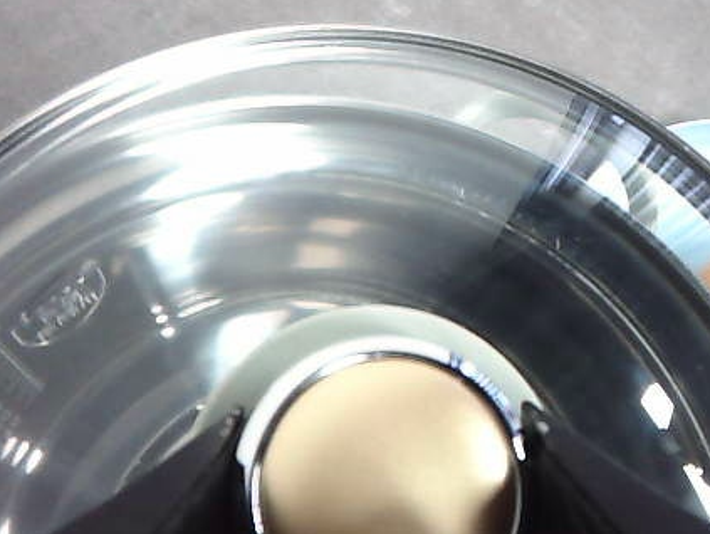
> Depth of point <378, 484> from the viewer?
Approximately 4.0 in.
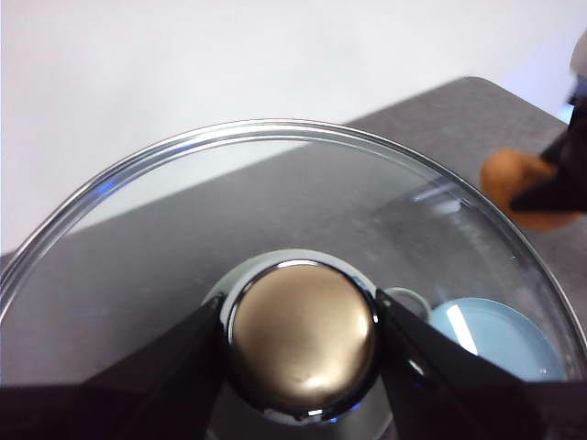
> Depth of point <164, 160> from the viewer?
Approximately 7.5 in.
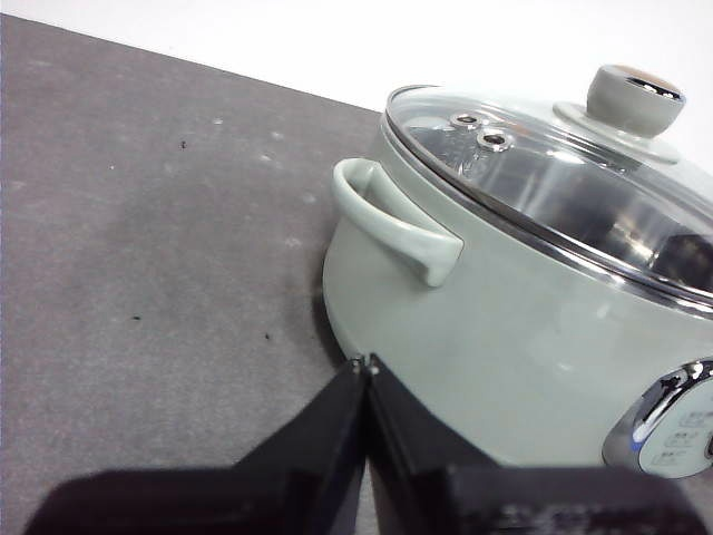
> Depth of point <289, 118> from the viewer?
Approximately 24.7 in.
